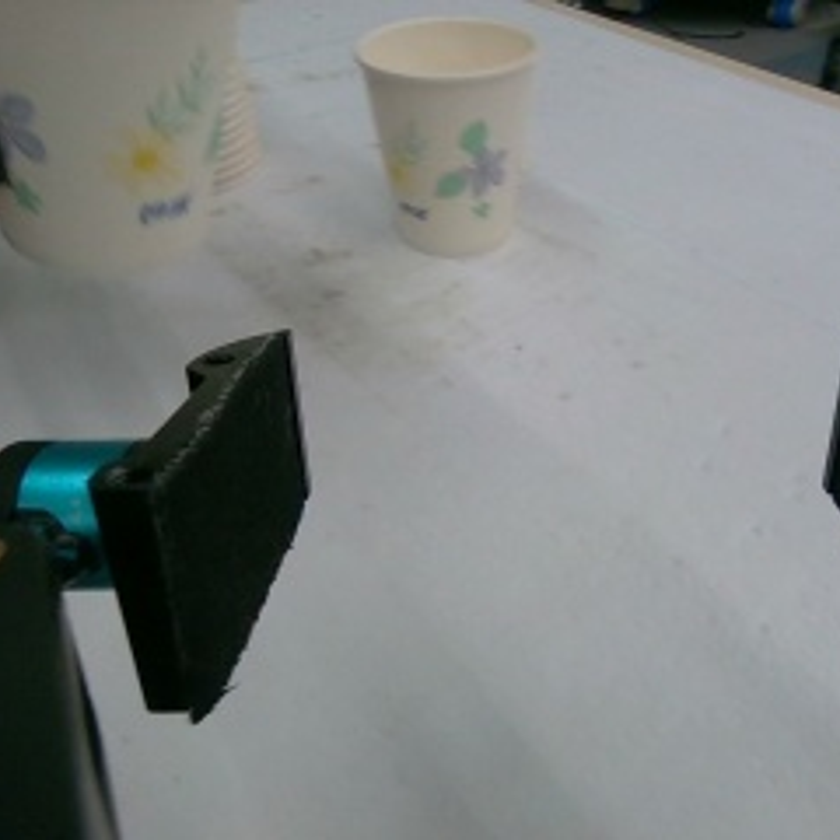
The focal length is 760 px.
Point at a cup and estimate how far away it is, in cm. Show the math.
Pixel: (460, 99)
Edges: (379, 136), (523, 136)
Span in pixels = 523 - 379 = 144 px
True span ≈ 5.7 cm
Distance from the camera = focal length · true span / span in pixels = 760 · 5.7 / 144 = 30.1 cm
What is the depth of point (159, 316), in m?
0.30
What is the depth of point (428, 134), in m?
0.29
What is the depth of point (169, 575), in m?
0.07
